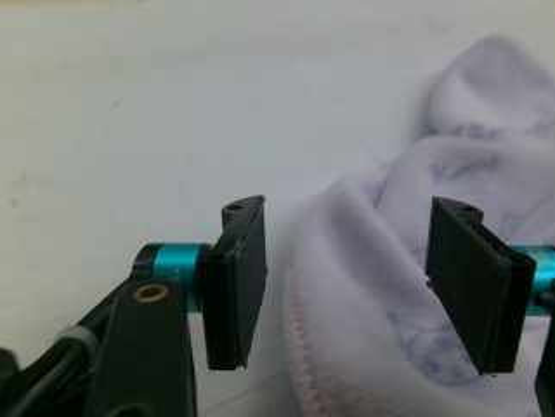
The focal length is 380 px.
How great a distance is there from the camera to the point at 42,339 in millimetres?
119

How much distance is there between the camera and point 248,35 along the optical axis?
0.231 m

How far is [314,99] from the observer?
204 millimetres

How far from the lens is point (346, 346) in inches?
3.55

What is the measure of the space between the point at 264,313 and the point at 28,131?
0.413 feet

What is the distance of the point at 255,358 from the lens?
122 mm

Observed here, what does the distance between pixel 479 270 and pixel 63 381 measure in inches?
2.95

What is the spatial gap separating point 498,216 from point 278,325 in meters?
0.097

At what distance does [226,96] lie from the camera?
19.5cm

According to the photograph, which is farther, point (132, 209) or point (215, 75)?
point (215, 75)

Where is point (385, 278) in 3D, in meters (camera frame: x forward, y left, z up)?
(0.101, -0.030, -0.019)

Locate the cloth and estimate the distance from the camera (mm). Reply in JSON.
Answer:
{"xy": [359, 304], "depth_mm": 97}

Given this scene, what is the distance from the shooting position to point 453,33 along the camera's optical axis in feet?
0.896

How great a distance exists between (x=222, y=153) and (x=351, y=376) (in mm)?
114

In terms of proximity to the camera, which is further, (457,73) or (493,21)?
(493,21)

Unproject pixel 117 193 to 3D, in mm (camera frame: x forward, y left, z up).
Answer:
(153, 62, 6)

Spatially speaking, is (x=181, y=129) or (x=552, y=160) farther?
(x=181, y=129)

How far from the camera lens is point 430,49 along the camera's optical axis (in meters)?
0.254
